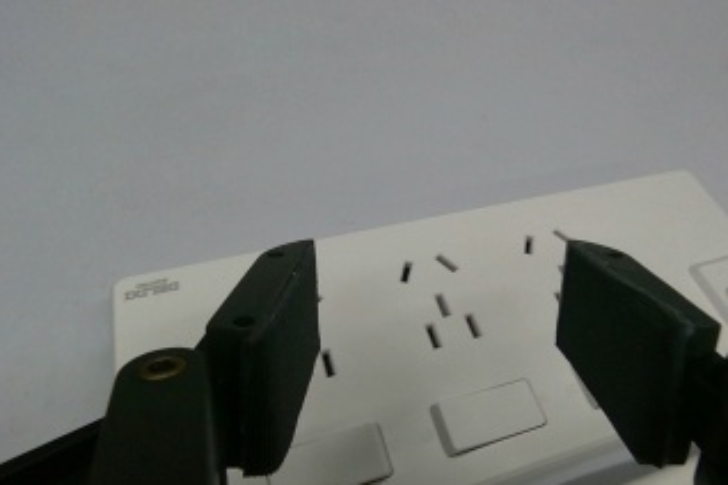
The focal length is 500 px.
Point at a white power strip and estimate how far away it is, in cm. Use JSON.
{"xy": [449, 410], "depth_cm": 13.3}
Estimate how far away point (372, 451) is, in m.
0.127
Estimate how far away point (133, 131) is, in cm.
21.3
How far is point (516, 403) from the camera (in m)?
0.136
